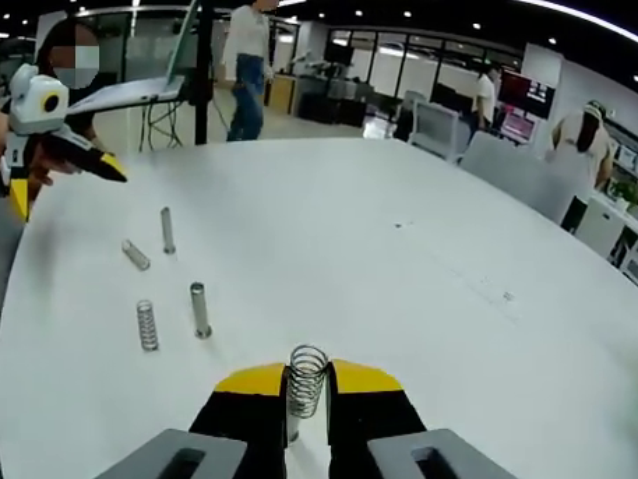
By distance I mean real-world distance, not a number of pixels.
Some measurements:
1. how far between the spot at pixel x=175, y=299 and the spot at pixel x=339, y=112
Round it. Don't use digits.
Five hundred twenty centimetres
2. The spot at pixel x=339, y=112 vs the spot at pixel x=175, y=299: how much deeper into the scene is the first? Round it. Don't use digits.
Four hundred sixty-three centimetres
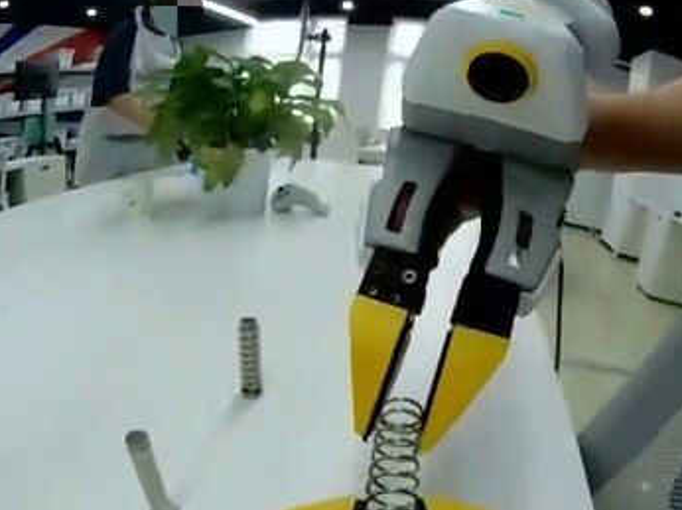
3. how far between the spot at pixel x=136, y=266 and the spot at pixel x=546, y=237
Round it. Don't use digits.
Forty-nine centimetres
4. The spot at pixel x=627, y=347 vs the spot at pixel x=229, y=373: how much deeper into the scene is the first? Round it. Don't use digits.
One hundred seventy-nine centimetres
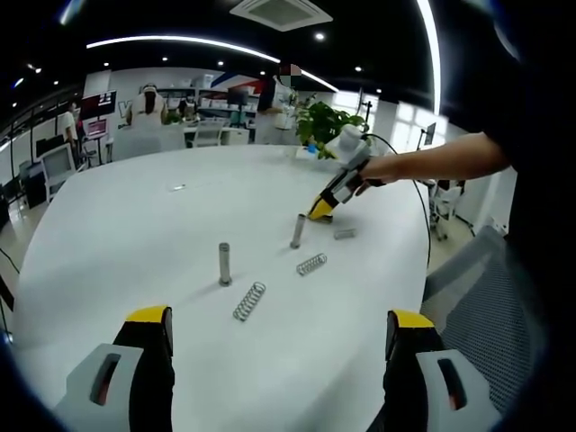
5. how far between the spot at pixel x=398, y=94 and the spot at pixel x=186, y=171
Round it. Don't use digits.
Five hundred twenty-nine centimetres
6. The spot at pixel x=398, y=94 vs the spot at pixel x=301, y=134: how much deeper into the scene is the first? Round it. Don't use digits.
Two hundred fifty-four centimetres
